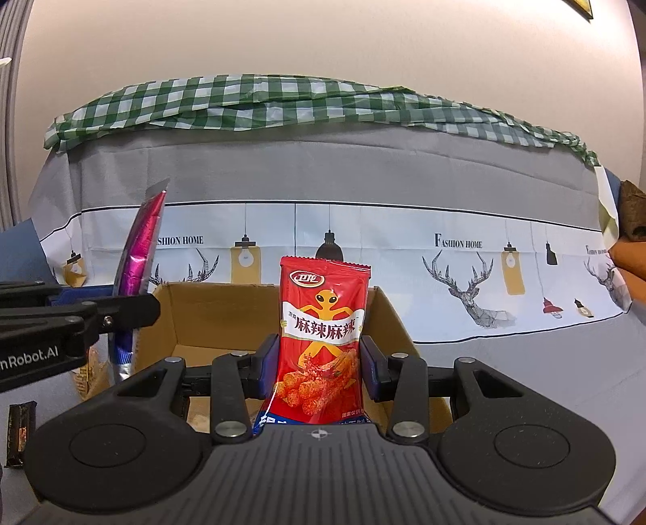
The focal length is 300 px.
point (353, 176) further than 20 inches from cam Yes
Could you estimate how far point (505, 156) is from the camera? Looks like 25.0 inches.
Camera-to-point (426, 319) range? Around 21.3 inches.
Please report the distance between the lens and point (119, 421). It's about 2.0 inches away.
